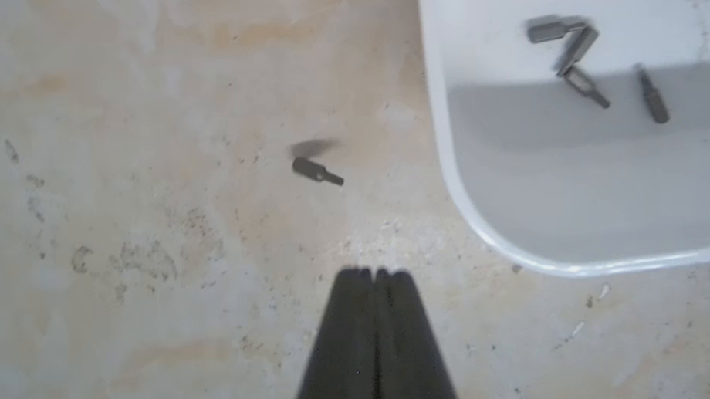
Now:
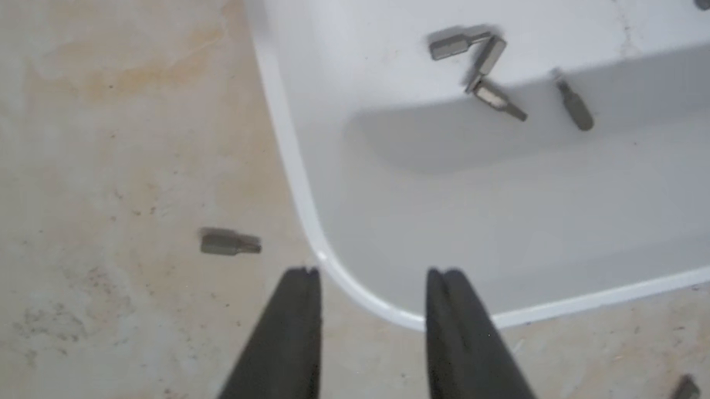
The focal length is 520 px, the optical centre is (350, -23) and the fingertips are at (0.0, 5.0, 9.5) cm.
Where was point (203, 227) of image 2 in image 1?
[299, 180]
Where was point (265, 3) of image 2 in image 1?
out of view
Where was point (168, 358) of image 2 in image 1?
[249, 306]
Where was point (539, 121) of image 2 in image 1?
[619, 109]
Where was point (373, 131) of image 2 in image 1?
[471, 104]
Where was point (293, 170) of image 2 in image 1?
[440, 121]
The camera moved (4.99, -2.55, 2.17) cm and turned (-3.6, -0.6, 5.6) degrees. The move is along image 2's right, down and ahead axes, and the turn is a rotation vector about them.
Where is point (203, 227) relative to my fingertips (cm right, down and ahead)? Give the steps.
In image 1: (299, 180)
Lens distortion: small
With the camera's turn undone = (299, 180) rotated by (3.6, 0.6, -5.6) degrees = (324, 147)
Shift in x = 324 − 203 = 121 px
Pixels from centre = 324 − 350 = -26 px
Depth = (focal length × move right − pixels from centre × move ahead) / shift = (520 × 4.99 − (-26) × 2.17) / 121 = (2594.8 − (-56.42)) / 121 = 2651.22 / 121 = 21.9 cm
Right of the camera ≈ -6.2 cm
Down from the camera ≈ 9.9 cm
From the fingertips = (right, down, depth) − fingertips = (-6.2, 9.9, 21.9) − (0.0, 5.0, 9.5) = (-6.2, 4.9, 12.4) cm
Between the fingers? no
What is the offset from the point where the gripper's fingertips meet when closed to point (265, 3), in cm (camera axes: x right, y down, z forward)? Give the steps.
In image 1: out of view, so can't triangulate
Depth by eye ≈ 14.2 cm
Right of the camera = (x − centre x) × depth / focal length = (265 − 350) × 14.2 / 520 = -2.3 cm
Down from the camera = (y − centre y) × depth / focal length = (3 − (-23)) × 14.2 / 520 = 0.7 cm
From the fingertips = (right, down, depth) − fingertips = (-2.3, 0.7, 14.2) − (0.0, 5.0, 9.5) = (-2.3, -4.3, 4.7) cm
Between the fingers? no
